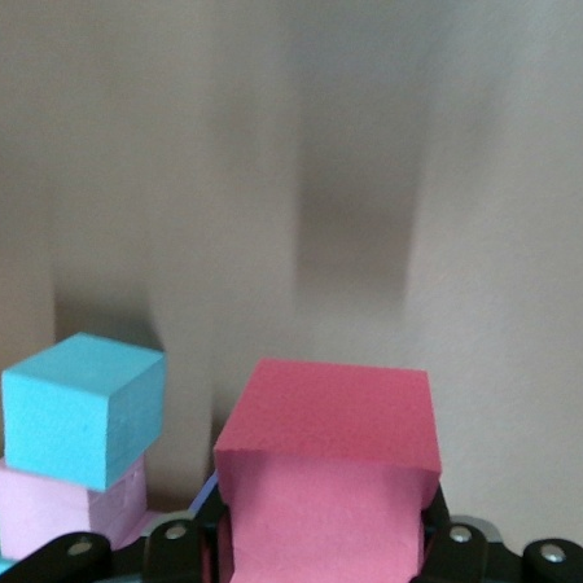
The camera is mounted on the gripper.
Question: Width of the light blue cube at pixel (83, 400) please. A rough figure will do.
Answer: Around 91 millimeters, I'd say.

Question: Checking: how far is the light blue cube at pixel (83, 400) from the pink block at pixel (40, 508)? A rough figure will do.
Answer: About 81 millimeters apart.

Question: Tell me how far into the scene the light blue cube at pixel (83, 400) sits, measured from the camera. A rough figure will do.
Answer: Somewhere near 256 millimeters.

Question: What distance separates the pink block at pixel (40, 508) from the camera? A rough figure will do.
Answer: 283 millimeters or so.

